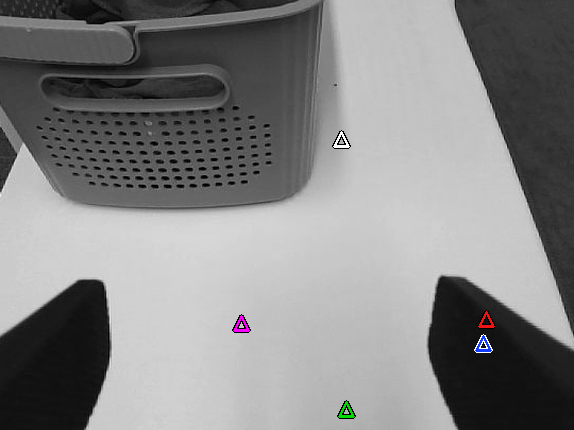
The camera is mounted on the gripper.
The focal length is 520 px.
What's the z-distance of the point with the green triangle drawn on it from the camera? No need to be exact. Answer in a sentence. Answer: From where the picture was taken, the point with the green triangle drawn on it is about 35 cm away.
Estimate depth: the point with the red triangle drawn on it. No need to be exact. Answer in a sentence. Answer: By my estimate, the point with the red triangle drawn on it is 10 cm from the camera.
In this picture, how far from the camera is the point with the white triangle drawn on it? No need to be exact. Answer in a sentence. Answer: Relative to the camera, the point with the white triangle drawn on it sits at a depth of 50 cm.
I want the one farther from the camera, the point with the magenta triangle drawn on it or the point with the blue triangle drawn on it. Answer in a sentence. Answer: Between the point with the blue triangle drawn on it and the point with the magenta triangle drawn on it, the one that lies farther from the camera is the point with the magenta triangle drawn on it.
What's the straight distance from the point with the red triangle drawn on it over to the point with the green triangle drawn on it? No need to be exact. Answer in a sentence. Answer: In the real scene, the point with the red triangle drawn on it and the point with the green triangle drawn on it are separated by 28 cm, point to point.
